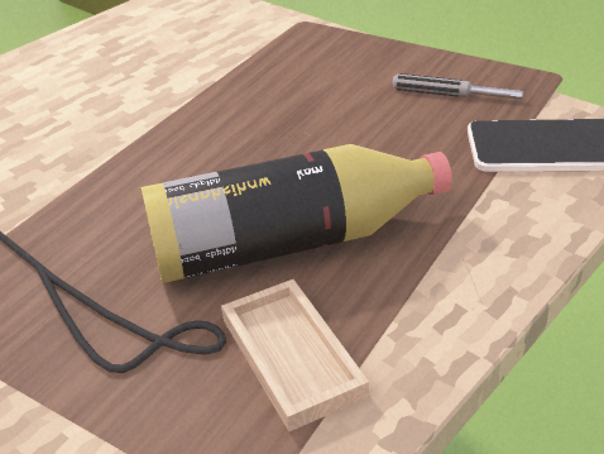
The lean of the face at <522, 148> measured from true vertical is 90 deg.
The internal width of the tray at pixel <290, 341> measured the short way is 41 mm.
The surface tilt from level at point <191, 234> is 61 deg.
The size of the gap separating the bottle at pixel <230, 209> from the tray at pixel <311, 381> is 23 mm.
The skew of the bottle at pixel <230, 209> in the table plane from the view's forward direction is 75 deg.
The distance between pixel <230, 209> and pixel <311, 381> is 126 mm.
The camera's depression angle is 39 deg.
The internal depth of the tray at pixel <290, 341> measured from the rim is 8 mm.
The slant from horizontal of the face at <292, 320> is 0 deg.
